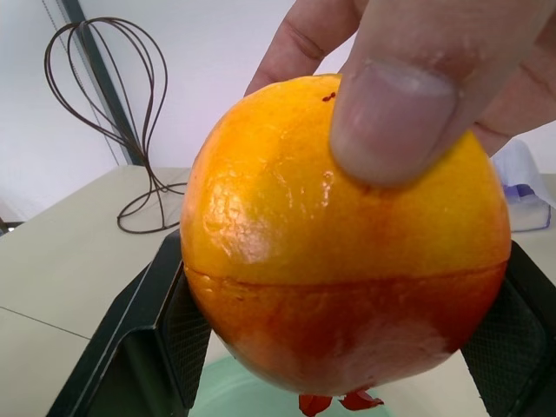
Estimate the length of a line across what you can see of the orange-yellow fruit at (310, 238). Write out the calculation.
Real size ≈ 6.0 cm
Endpoints: (187, 186), (484, 313)
Size in pixels = √((484 − 187)² + (313 − 186)²) = 323 px
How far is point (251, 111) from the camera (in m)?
0.064
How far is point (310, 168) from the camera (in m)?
0.056
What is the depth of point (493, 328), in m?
0.067
